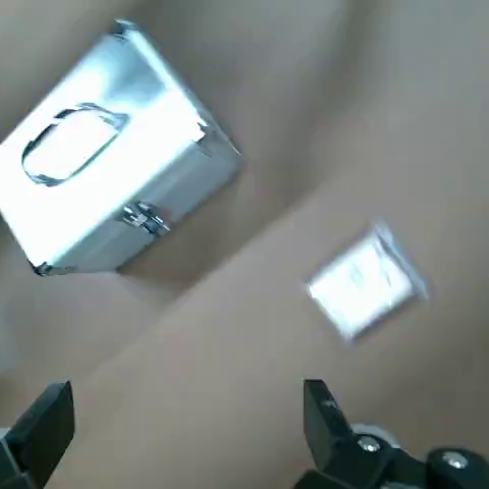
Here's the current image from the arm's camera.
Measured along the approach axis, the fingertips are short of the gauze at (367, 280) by 30.3 centimetres.
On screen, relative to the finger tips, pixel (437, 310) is higher.
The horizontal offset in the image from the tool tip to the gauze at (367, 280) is 18.7 centimetres right.
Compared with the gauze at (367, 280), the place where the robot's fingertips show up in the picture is lower.
